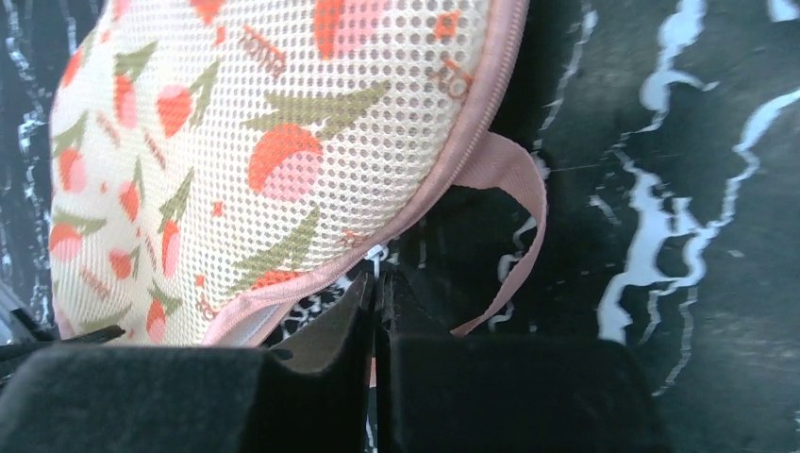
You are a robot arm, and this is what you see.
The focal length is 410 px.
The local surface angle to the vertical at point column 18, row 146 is 90°.
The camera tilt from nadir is 34°.
